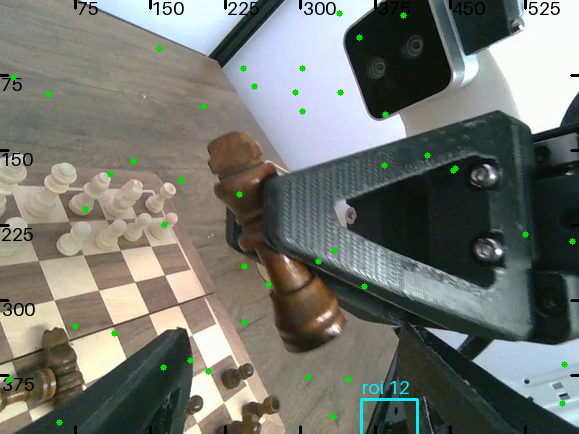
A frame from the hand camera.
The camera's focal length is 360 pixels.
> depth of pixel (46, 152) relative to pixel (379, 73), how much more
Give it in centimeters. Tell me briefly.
17.1 centimetres farther.
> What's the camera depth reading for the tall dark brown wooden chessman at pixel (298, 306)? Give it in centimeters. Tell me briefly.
It's roughly 8.0 centimetres from the lens.
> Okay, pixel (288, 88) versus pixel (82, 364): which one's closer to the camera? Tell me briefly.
Pixel (82, 364) is closer.
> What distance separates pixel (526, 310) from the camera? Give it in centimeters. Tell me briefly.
Close to 9.4 centimetres.
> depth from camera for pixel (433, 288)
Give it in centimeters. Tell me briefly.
It's 8.6 centimetres away.
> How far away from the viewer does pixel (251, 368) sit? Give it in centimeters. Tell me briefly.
Estimated at 29.2 centimetres.
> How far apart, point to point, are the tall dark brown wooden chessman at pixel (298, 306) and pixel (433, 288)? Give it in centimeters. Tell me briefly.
I'd say 3.4 centimetres.
